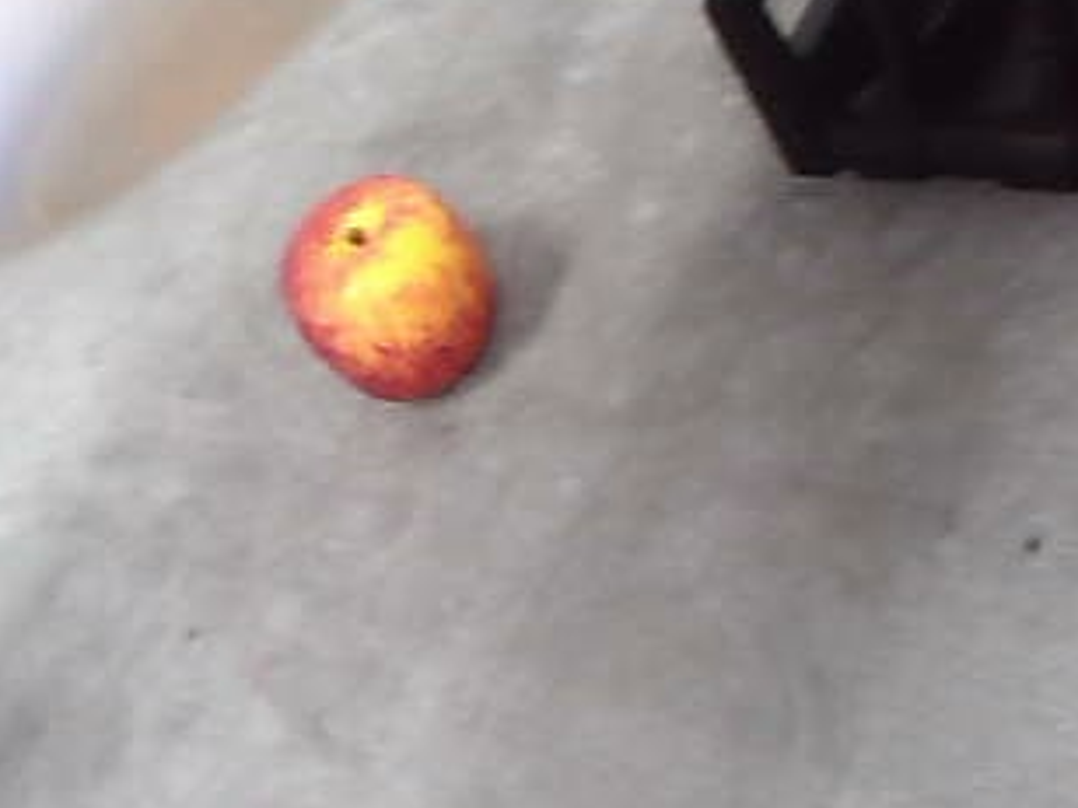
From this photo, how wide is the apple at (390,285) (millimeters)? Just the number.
77
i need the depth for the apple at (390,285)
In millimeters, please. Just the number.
527
